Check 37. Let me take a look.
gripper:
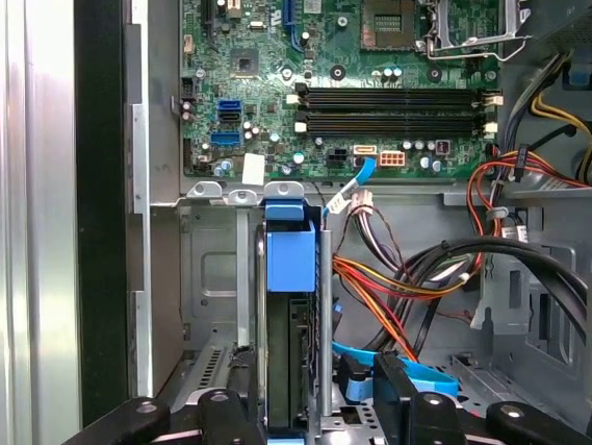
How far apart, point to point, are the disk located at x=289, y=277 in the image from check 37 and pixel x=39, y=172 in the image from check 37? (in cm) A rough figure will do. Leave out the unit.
26
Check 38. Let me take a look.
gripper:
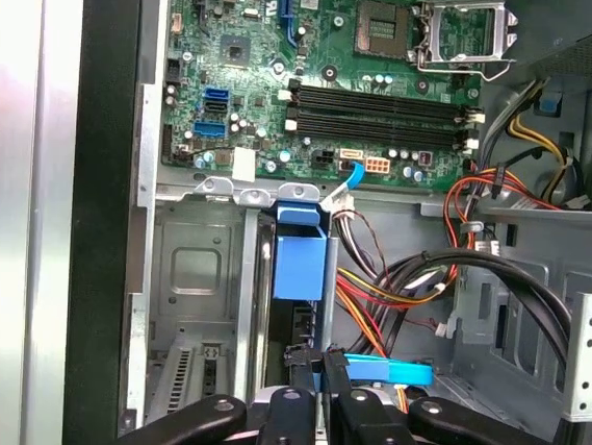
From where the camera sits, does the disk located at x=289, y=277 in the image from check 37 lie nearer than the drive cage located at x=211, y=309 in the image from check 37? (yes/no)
Yes
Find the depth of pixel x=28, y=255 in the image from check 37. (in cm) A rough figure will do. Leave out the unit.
33
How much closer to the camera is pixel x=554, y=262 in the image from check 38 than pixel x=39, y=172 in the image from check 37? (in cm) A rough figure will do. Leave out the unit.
7
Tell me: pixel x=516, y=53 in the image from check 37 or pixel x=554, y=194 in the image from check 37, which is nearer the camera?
pixel x=554, y=194 in the image from check 37
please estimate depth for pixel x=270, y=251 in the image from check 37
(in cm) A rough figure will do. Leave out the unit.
18
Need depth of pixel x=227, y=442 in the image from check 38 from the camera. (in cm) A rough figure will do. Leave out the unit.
10
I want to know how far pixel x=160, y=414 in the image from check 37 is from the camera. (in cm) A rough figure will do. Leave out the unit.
10
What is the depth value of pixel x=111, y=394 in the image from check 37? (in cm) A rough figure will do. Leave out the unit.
16
